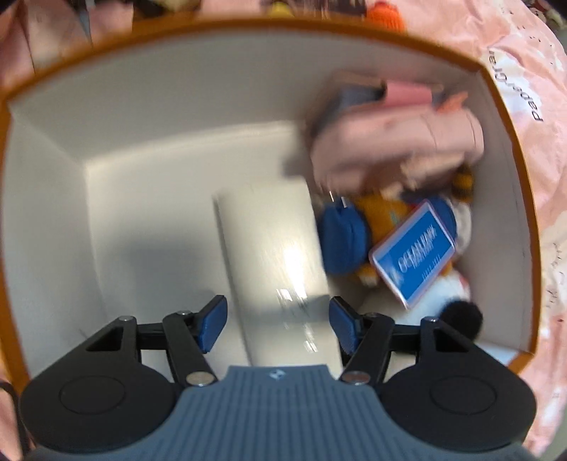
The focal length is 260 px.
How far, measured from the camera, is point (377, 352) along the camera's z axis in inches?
2.62

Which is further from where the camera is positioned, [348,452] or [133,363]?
[133,363]

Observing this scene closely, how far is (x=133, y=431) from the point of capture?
34 millimetres

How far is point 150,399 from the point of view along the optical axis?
4.4 cm

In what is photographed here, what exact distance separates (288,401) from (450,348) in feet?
0.186

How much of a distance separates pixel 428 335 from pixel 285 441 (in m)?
0.058

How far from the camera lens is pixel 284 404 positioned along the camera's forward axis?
47 mm

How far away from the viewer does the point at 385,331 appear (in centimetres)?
7.9

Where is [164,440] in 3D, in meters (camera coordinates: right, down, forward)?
(-0.021, 0.037, 0.034)

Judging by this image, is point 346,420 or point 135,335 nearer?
point 346,420

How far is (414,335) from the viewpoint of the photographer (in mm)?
76

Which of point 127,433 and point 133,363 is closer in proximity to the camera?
point 127,433

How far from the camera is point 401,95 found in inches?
5.90

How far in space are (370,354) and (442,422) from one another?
32 mm

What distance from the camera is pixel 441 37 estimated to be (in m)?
0.171

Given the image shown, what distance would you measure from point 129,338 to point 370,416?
70 mm

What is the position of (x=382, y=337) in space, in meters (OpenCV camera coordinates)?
(0.033, 0.033, 0.075)
